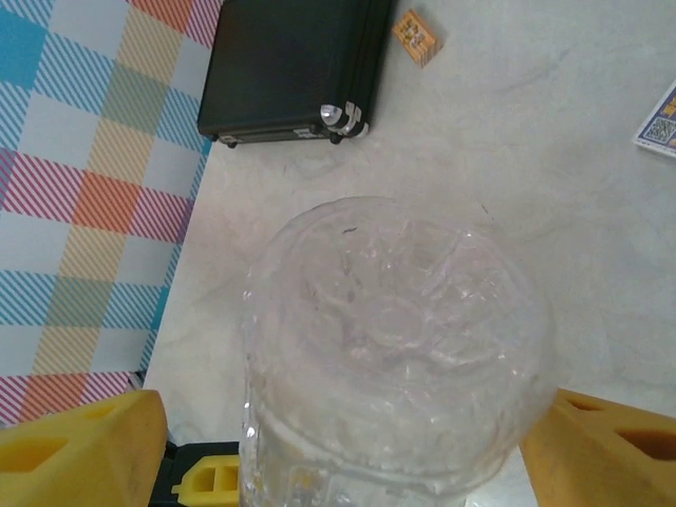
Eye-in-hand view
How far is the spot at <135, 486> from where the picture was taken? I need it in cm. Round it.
Approx. 8 cm.

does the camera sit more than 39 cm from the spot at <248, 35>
Yes.

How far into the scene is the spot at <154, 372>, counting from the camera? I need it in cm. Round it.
Approx. 72 cm.

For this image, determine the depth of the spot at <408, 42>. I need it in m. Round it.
Approx. 0.42 m.

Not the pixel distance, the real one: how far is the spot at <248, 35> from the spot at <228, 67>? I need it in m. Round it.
Approx. 0.05 m.

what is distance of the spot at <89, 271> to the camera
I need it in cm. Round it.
Approx. 69 cm.

